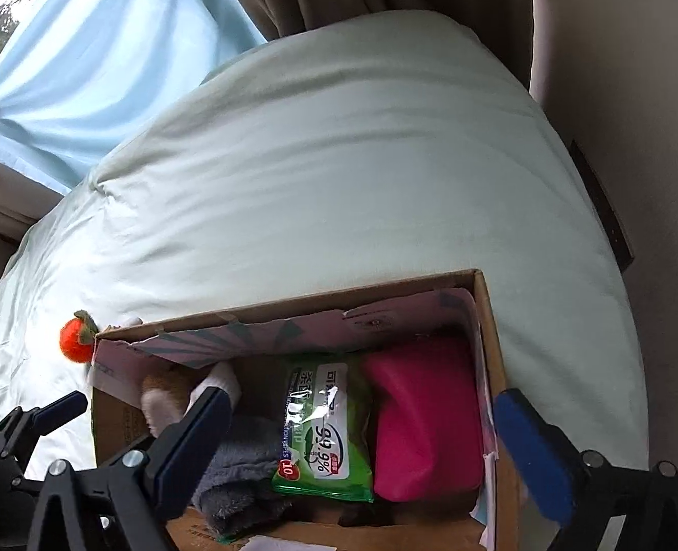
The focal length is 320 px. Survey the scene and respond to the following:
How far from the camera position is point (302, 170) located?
331 millimetres

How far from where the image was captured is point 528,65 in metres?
0.46

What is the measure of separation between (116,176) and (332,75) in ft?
1.60

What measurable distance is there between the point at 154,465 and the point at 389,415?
0.460 ft

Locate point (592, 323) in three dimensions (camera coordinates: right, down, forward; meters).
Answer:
(0.187, 0.031, 0.175)

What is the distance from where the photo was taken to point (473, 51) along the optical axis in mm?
312

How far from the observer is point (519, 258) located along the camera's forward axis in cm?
21.8

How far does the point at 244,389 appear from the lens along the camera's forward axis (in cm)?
25.6

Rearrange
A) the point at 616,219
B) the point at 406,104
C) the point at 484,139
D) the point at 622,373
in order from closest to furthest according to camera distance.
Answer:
1. the point at 622,373
2. the point at 484,139
3. the point at 406,104
4. the point at 616,219

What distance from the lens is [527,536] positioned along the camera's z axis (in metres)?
0.14

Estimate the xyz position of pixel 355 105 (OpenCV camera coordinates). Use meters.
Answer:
(0.017, -0.209, 0.344)

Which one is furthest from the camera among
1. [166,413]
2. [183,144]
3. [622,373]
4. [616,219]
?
[183,144]

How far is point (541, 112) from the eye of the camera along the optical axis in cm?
25.9

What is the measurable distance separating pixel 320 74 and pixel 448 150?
0.23m

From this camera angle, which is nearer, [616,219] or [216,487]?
[216,487]

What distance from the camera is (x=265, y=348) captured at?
22.2cm

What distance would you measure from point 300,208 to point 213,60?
0.72 m

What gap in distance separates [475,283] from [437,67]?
0.34 metres

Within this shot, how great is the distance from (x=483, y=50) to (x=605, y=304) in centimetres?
35.6

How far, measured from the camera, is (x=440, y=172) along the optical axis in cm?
27.2

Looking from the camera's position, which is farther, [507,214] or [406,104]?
[406,104]

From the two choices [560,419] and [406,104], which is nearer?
[560,419]

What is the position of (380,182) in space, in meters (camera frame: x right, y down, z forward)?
(0.038, -0.090, 0.290)
